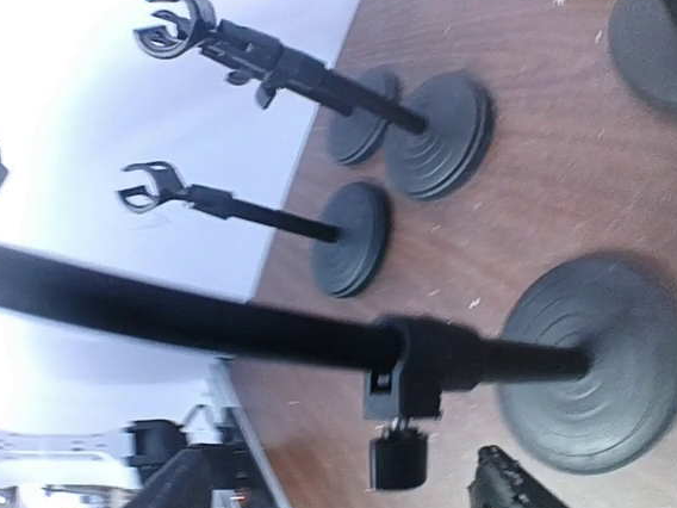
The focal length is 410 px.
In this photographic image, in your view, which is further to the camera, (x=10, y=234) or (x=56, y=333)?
(x=56, y=333)

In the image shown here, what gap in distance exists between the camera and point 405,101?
334 mm

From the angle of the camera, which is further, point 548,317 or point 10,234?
point 10,234

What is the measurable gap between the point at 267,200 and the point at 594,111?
0.48 m

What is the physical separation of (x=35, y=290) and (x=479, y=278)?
246mm

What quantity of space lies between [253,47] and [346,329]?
20.3 cm

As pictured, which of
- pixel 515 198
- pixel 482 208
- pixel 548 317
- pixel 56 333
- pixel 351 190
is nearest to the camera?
pixel 548 317

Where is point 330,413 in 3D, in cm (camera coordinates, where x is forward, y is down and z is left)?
(35.6, 14.7, 0.7)

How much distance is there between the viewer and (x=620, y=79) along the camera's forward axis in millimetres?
188

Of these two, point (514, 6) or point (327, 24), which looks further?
point (327, 24)

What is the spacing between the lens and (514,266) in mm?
235

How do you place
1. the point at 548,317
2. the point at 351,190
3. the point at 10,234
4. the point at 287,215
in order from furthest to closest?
the point at 10,234
the point at 351,190
the point at 287,215
the point at 548,317

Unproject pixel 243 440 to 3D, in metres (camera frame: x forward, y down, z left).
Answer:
(0.483, 0.245, 0.124)

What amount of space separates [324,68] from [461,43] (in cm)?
15.3

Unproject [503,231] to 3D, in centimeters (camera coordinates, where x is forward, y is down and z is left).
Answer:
(24.8, -1.4, -10.7)

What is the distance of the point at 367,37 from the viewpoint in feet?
1.55

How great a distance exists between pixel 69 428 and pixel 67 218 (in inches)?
15.40

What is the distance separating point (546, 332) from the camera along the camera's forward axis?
0.622ft

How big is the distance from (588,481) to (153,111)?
1.970ft

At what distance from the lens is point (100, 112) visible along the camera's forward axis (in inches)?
18.26

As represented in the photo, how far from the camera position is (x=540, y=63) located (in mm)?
242

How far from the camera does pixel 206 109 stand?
527 millimetres

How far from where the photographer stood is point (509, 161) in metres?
0.25
